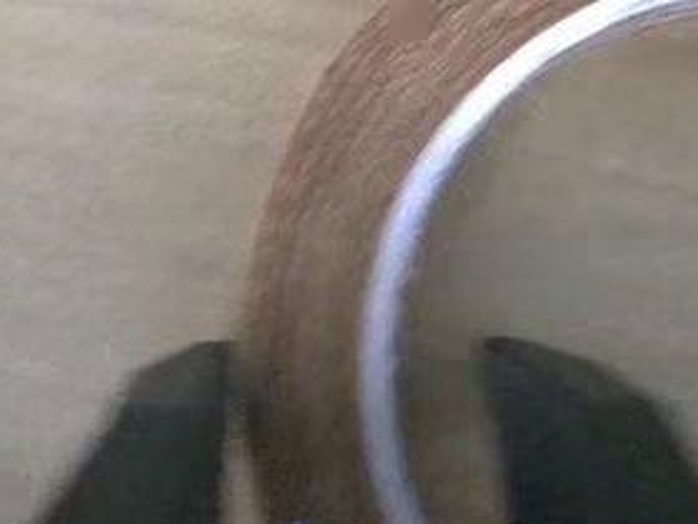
The depth of the spot at pixel (110, 153) is 0.106 m.
From where the picture was taken, the spot at pixel (198, 373) is about 0.083 m away.
The distance from the camera to the spot at pixel (579, 245) is 0.105 m.
The range from the camera to the spot at pixel (634, 295) is 0.107 m.
